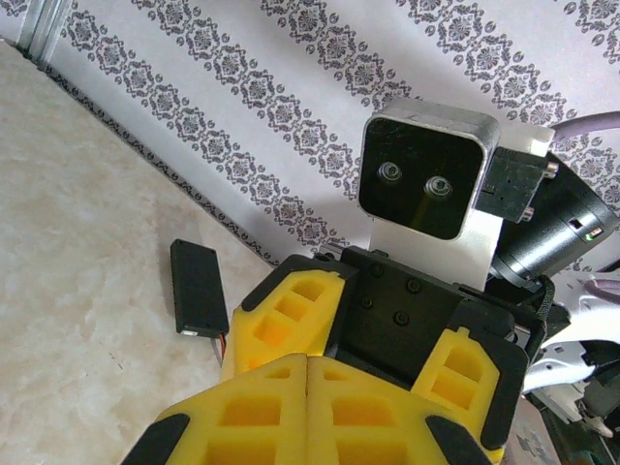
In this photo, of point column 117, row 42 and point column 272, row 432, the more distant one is point column 117, row 42.
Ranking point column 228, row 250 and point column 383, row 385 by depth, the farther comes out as point column 228, row 250.
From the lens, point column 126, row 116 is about 711 mm away.
